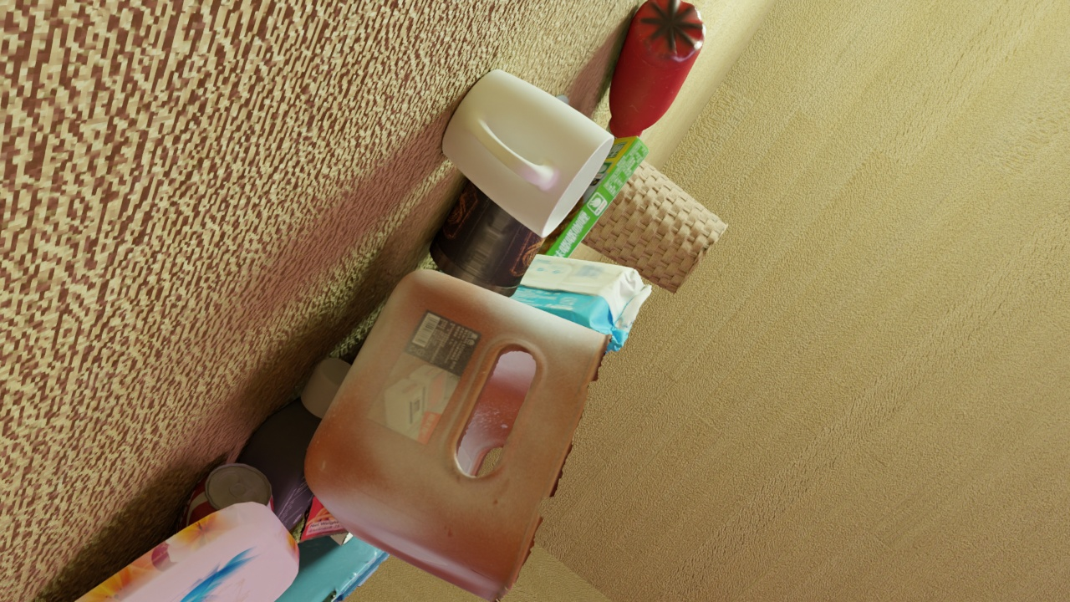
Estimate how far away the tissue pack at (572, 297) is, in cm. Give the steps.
Opposite edges: (532, 260), (636, 318)
Real span ≈ 10.6 cm
Span in the image = sqrt((636 - 532)^2 + (318 - 260)^2) = 119 px
Focal length ≈ 770 px
Distance = focal length * real span / span in the image = 770 * 10.6 / 119 = 68.6 cm
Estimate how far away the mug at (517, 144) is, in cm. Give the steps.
Opposite edges: (459, 104), (585, 191)
Real span ≈ 9.9 cm
Span in the image = sqrt((585 - 459)^2 + (191 - 104)^2) = 153 px
Distance = focal length * real span / span in the image = 770 * 9.9 / 153 = 49.8 cm
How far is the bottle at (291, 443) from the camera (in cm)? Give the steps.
Opposite edges: (335, 357), (287, 529)
Real span ≈ 13.7 cm
Span in the image = sqrt((335 - 287)^2 + (529 - 357)^2) = 179 px
Distance = focal length * real span / span in the image = 770 * 13.7 / 179 = 58.9 cm
